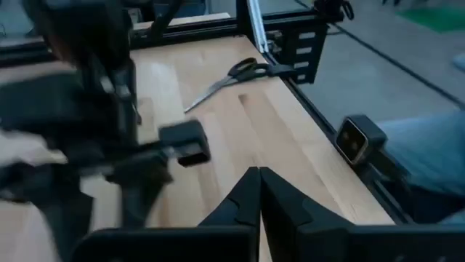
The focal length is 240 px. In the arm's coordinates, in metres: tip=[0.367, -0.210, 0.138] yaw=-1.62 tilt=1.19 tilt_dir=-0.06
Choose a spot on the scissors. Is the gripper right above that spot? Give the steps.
Scissors: at (248, 70)
Where the gripper would land: below the image
Error right in the image ≈ 0.016 m
Error up in the image ≈ 0.343 m
Image right, in the arm's axes = (cos(yaw), sin(yaw)) = (cos(-1.62), sin(-1.62)) = (-0.049, -0.999)
Image up, in the arm's axes = (-sin(yaw), cos(yaw)) = (0.999, -0.049)
Move = error right * image right + error up * image up = 0.016 * (-0.049, -0.999) + 0.343 * (0.999, -0.049) = (0.342, -0.033) m
Goal = tip + move = (0.367, -0.210) + (0.342, -0.033) = (0.709, -0.243) m
Distance to move = sqrt(0.342^2 + (-0.033)^2) = 0.344 m
Lined up (within 0.02 m)? 0.344 >= 0.02, so no
